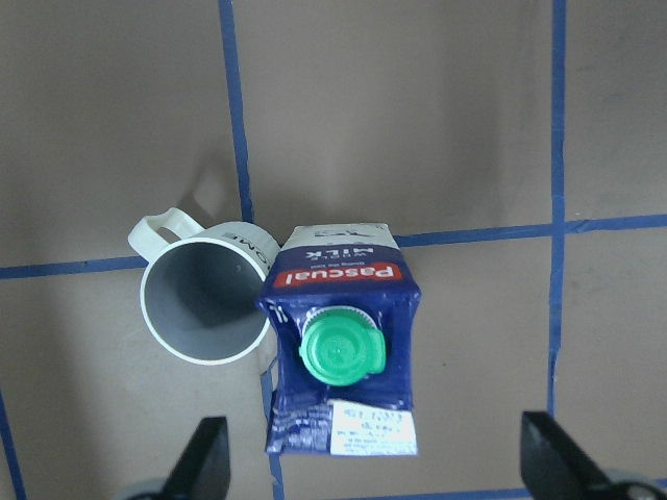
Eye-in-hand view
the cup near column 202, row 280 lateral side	left
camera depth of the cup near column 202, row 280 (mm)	390
